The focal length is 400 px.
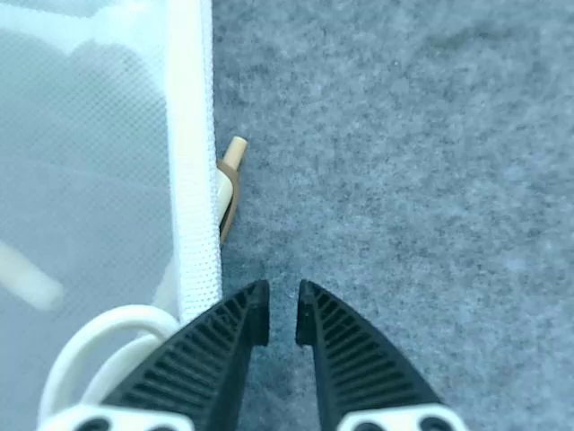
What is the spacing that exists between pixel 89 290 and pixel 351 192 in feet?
0.333

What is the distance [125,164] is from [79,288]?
0.158 feet

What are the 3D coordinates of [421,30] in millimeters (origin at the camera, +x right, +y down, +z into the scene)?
(46, -69, 151)

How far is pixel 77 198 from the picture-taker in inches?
5.91

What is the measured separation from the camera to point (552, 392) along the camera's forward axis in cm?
12.6

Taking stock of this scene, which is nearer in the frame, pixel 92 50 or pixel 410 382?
pixel 410 382

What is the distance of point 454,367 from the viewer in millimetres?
131

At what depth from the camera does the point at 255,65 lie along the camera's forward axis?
158 mm

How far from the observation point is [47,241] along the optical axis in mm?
151

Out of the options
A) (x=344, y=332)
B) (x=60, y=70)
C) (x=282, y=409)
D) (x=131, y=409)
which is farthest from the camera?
(x=60, y=70)

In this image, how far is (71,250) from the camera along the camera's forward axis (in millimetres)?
151

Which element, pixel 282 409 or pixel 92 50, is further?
pixel 92 50

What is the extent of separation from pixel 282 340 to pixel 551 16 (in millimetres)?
150

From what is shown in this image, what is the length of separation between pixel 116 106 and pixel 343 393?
0.428 ft

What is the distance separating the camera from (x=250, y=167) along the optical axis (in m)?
0.151

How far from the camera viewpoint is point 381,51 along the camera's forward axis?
152mm

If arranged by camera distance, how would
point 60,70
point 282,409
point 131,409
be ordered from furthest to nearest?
point 60,70, point 282,409, point 131,409

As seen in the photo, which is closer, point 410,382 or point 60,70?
point 410,382

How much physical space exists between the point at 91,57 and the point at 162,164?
2.09 inches

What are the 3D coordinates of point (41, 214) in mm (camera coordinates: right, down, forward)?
(-95, -1, 151)

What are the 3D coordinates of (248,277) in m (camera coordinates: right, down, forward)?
(-0.017, 0.022, 0.145)

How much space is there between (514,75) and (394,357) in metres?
0.111

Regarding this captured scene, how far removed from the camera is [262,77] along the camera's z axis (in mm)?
156
